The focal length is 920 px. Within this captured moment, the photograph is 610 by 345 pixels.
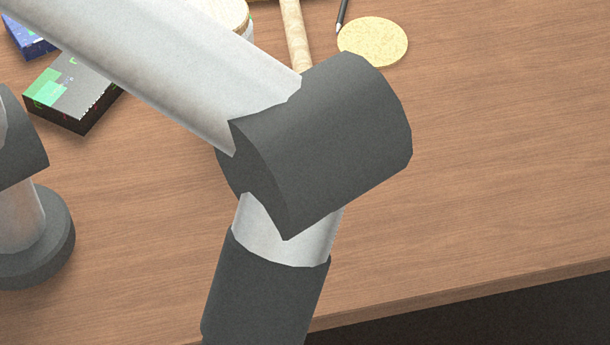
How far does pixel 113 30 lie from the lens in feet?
1.758

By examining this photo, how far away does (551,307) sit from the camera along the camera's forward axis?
1.841m

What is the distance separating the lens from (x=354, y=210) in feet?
3.247

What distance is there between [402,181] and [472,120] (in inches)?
4.86

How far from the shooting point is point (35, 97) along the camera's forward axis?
3.421 feet

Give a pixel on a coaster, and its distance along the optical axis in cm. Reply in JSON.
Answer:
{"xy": [374, 40], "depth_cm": 113.6}

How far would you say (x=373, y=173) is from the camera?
568 mm

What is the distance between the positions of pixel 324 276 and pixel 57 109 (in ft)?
1.756

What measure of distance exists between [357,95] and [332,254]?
42.1 cm

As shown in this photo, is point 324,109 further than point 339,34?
No

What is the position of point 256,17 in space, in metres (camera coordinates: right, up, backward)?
(-0.061, 0.196, -1.165)

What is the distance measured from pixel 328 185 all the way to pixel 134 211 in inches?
18.97

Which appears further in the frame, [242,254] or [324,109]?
[242,254]

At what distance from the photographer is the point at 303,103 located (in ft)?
1.805

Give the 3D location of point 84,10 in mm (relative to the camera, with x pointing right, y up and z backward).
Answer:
(-127, 94, -533)

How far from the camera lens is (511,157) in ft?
3.390

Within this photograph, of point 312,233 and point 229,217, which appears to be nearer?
point 312,233

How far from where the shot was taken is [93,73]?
3.493ft
